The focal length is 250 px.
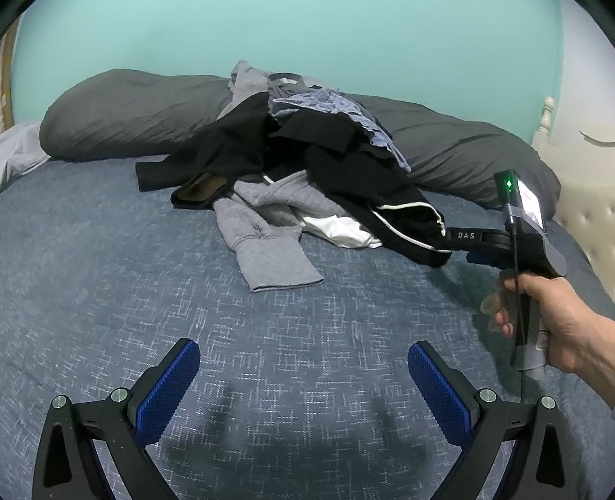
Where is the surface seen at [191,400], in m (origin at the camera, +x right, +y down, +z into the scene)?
(-0.079, 0.101, 0.137)

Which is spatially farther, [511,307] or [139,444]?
[511,307]

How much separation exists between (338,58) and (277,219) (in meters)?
0.644

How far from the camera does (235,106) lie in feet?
1.380

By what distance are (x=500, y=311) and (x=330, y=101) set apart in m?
0.383

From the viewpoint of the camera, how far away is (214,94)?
0.450 meters

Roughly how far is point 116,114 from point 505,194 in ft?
2.293

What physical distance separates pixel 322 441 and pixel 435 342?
0.153 m

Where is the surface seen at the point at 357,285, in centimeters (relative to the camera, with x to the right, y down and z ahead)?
(5.3, 3.8, 26.7)

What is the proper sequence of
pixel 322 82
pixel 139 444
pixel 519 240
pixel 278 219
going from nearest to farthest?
pixel 139 444
pixel 519 240
pixel 278 219
pixel 322 82

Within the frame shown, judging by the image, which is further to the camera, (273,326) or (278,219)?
(278,219)

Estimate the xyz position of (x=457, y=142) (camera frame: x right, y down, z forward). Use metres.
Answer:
(0.383, -0.279, 0.526)

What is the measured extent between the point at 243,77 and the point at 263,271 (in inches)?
18.78

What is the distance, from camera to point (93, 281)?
19.0 cm

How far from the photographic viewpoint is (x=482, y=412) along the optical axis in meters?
0.054

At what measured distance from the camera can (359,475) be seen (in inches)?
4.51

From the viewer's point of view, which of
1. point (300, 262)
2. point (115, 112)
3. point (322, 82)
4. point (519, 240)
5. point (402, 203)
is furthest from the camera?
point (322, 82)

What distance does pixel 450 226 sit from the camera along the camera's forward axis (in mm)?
452

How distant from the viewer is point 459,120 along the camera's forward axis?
24.19 inches

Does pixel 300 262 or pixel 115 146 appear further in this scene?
pixel 115 146

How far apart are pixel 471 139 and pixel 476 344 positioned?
1.886 feet

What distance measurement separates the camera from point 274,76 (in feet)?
1.558

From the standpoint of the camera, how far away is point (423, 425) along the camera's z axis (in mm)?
149
